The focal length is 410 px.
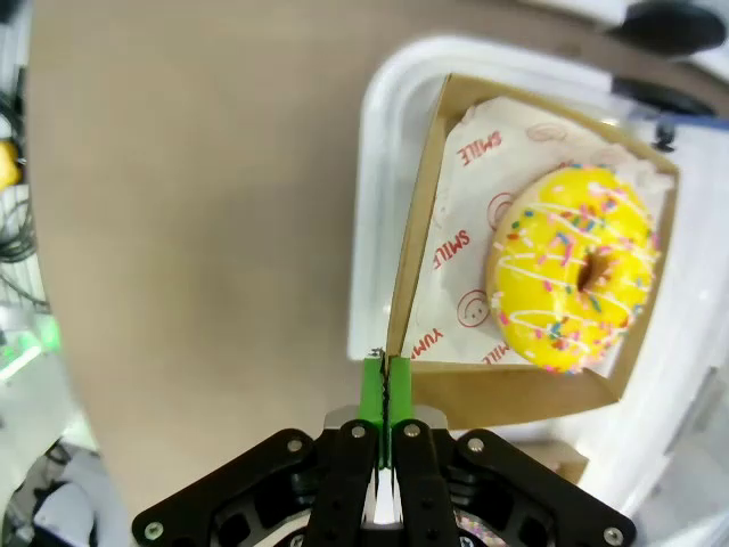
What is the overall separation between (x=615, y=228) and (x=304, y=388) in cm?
22.0

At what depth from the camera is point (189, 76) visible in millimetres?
202

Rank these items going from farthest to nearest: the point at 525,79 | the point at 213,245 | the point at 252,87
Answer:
the point at 213,245, the point at 252,87, the point at 525,79

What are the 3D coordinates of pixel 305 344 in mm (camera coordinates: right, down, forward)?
(-39, 41, 267)

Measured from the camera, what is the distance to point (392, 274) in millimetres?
225

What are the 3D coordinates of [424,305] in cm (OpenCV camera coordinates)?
(2.6, 1.0, 17.6)

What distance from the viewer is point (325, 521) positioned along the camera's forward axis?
0.076 meters

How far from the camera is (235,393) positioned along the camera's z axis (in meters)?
0.286

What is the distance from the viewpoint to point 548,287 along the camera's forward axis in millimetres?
154

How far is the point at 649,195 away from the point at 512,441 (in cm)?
20.9

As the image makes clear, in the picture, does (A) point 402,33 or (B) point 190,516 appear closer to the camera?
(B) point 190,516

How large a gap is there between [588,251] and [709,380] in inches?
9.56

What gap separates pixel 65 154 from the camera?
0.218 meters

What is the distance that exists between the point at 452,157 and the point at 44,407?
0.546 m

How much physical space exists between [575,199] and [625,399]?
0.225m

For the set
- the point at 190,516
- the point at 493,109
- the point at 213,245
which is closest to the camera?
the point at 190,516

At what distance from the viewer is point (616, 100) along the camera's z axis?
17.7cm

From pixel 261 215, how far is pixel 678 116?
0.757 ft

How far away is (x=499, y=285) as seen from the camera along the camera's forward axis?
6.45 inches

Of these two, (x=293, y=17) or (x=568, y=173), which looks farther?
(x=293, y=17)

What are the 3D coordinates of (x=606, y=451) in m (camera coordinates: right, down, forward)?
(0.216, 0.152, 0.304)

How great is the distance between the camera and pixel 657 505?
293 millimetres

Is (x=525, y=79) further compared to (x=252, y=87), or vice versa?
(x=252, y=87)
